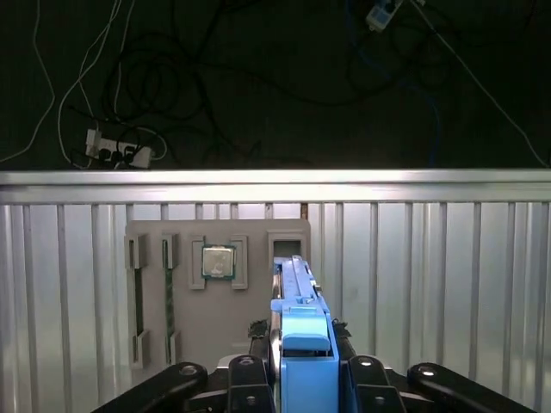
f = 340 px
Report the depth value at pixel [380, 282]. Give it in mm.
392 mm
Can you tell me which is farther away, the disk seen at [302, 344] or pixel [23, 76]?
pixel [23, 76]
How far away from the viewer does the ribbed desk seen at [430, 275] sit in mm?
392 mm
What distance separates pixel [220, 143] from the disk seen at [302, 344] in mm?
1133 mm
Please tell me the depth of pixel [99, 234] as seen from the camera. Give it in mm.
387 mm
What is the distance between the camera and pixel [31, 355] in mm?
395 mm
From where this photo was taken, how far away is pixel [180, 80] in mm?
1189 mm
